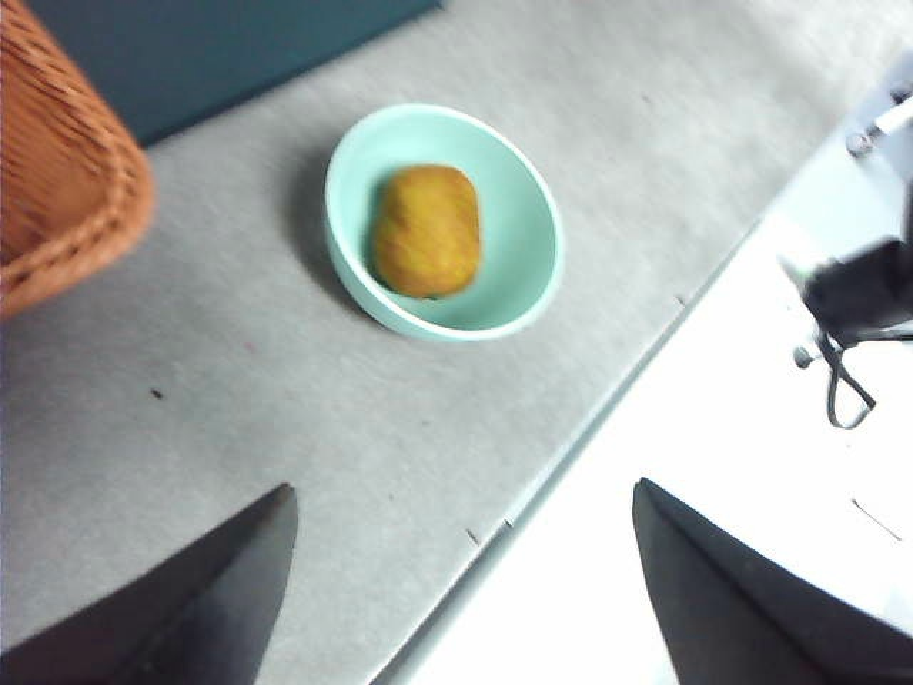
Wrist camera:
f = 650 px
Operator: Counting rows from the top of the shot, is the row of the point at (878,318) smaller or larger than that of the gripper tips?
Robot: The row number is smaller for the point at (878,318).
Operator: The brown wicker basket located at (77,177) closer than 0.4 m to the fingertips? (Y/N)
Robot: Y
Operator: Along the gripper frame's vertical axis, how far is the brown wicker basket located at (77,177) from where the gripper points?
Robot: You'd move 0.04 m up.
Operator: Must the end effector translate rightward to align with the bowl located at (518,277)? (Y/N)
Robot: Y
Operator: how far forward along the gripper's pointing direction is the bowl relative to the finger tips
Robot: 0.22 m or so.
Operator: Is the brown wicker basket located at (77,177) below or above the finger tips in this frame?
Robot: The brown wicker basket located at (77,177) appears above the finger tips in the frame.
